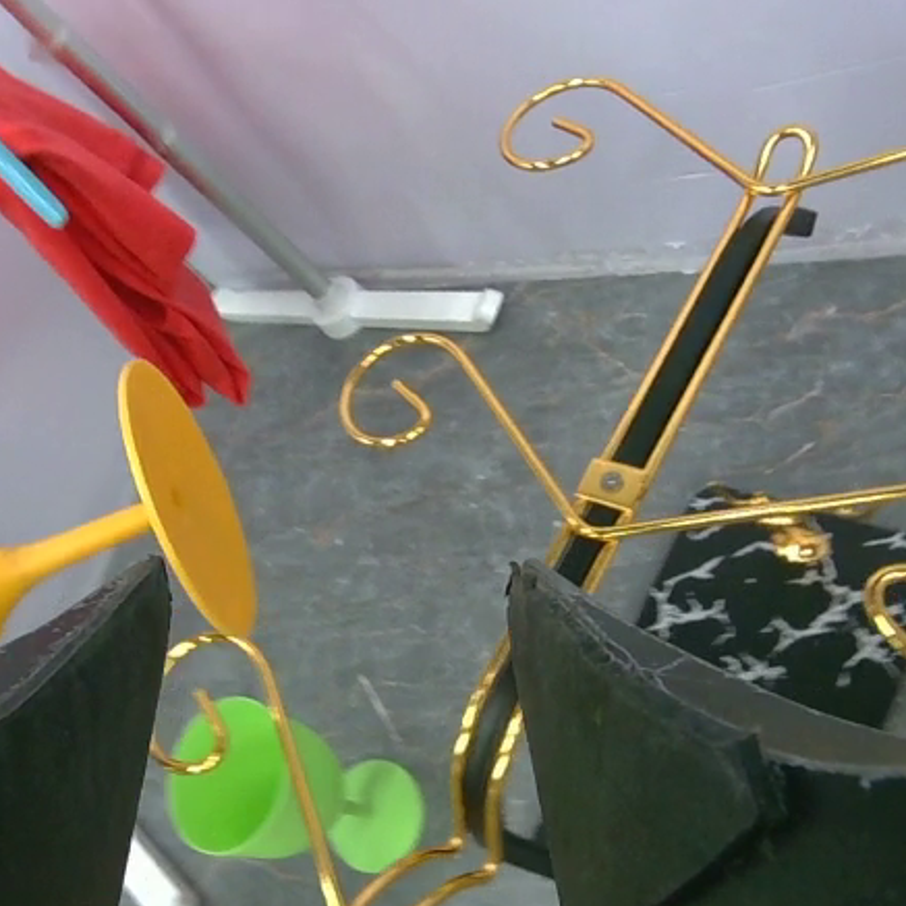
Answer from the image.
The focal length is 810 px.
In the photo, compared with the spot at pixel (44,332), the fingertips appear lower.
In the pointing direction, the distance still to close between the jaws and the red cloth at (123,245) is 34.1 centimeters.
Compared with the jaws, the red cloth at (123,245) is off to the left.
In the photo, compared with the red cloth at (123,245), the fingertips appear lower.
